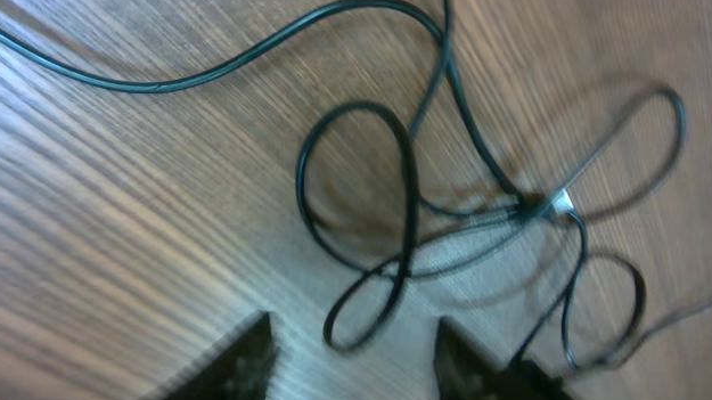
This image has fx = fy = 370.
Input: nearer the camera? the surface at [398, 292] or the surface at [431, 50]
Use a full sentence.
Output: Between the surface at [398, 292] and the surface at [431, 50], the one closer to the camera is the surface at [431, 50].
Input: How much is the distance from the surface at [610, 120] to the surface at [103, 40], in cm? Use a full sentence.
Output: The segment joining the surface at [610, 120] and the surface at [103, 40] has a length of 21.5 centimetres.
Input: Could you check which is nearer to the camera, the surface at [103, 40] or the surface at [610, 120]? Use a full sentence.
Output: Of the surface at [103, 40] and the surface at [610, 120], the camera is closer to the surface at [103, 40].
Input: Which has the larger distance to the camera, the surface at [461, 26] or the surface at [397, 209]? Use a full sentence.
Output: Of the surface at [461, 26] and the surface at [397, 209], the one sitting further away is the surface at [397, 209].
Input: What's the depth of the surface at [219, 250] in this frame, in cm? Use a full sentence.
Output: Along the camera's viewing axis, the surface at [219, 250] is 16.1 centimetres out.
